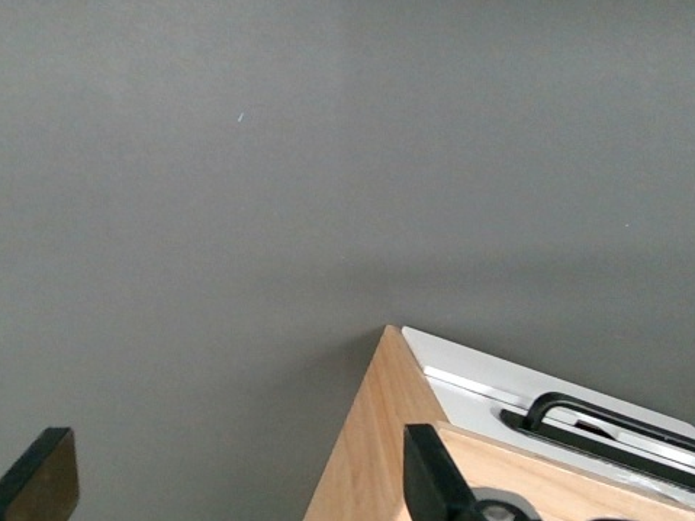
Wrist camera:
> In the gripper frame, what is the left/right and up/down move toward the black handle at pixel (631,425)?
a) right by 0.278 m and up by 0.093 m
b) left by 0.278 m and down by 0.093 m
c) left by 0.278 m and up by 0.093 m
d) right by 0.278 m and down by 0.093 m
d
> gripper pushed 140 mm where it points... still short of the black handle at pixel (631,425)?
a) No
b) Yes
b
